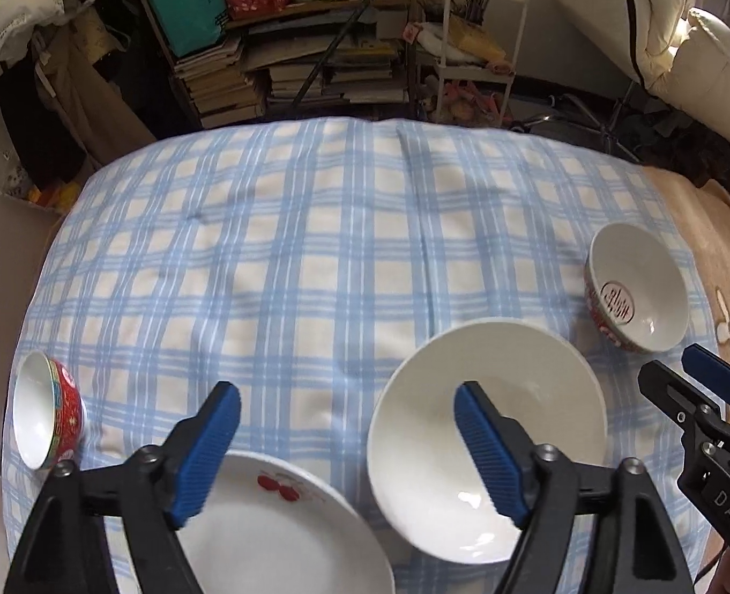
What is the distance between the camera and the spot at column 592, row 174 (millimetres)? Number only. 302
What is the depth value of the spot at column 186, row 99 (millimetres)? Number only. 752
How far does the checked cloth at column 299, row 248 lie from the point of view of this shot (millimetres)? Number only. 260
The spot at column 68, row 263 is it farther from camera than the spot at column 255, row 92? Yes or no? no
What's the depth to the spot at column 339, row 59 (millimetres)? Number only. 741
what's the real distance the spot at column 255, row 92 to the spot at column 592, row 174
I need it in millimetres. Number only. 875
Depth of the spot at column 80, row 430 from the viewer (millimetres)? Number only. 187
